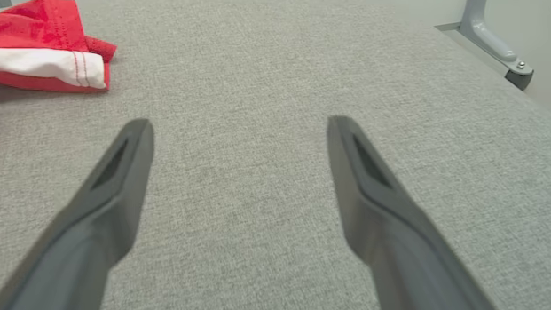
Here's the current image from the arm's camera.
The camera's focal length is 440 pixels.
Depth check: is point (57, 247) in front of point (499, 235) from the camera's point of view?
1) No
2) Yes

2) Yes

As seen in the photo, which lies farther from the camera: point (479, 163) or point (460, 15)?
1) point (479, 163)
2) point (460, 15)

2) point (460, 15)

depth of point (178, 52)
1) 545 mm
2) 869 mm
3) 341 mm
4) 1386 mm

3) 341 mm

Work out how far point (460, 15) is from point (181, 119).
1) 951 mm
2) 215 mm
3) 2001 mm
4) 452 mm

1) 951 mm

